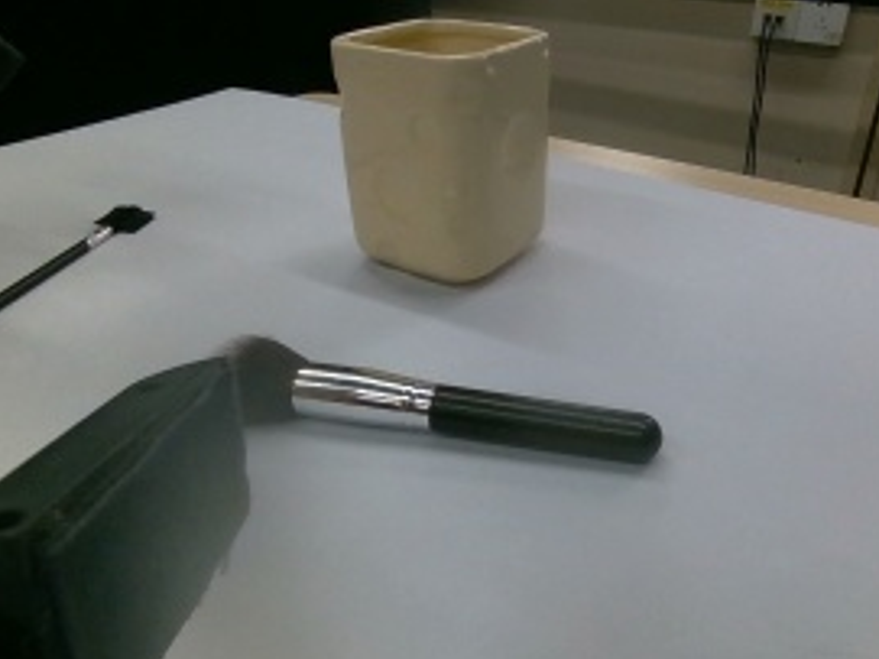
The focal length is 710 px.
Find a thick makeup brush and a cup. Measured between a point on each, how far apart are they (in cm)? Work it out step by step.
Thick makeup brush: pixel (523, 423), depth ≈ 24.5 cm
Cup: pixel (442, 82), depth ≈ 29.1 cm
Difference across the image ≈ 13.9 cm
Depth difference = 29.1 - 24.5 = 4.6 cm
Straight-line distance = √(difference across the image² + depth difference²) = √(13.9² + 4.6²) = 14.6 cm
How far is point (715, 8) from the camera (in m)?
1.397
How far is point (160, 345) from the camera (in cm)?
30.4
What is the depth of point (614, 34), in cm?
152.0
